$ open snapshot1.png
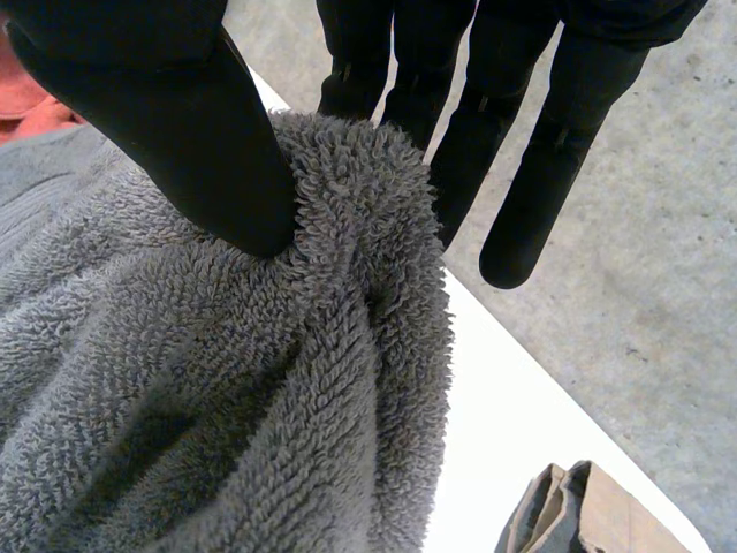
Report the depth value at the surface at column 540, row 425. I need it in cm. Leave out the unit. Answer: 53.6
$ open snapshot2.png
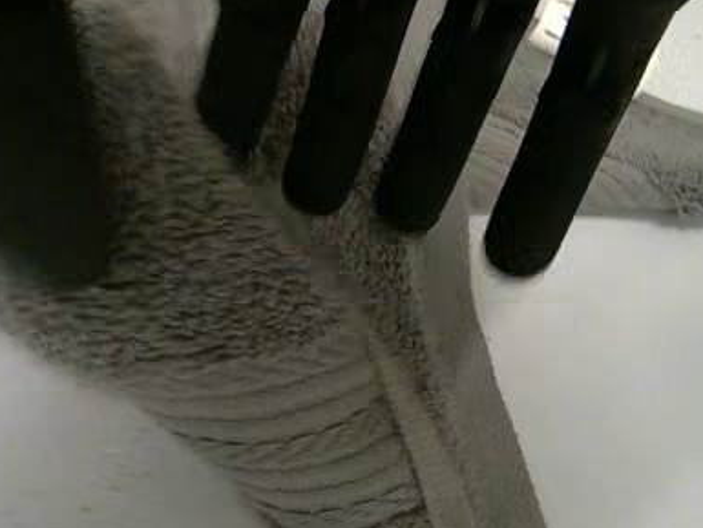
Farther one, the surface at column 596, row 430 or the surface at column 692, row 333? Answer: surface at column 692, row 333
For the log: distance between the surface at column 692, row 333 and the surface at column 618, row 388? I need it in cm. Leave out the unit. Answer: 4.1
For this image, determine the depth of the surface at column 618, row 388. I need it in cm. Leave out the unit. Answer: 22.4
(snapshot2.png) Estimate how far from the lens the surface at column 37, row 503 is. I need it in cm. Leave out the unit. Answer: 15.0
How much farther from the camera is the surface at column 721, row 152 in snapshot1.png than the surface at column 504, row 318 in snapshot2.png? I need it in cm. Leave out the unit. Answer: 29.9
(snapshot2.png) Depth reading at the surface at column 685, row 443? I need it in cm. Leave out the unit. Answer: 22.3
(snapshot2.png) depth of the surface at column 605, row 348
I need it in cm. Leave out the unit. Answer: 23.0
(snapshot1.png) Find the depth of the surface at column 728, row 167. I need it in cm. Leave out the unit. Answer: 51.7
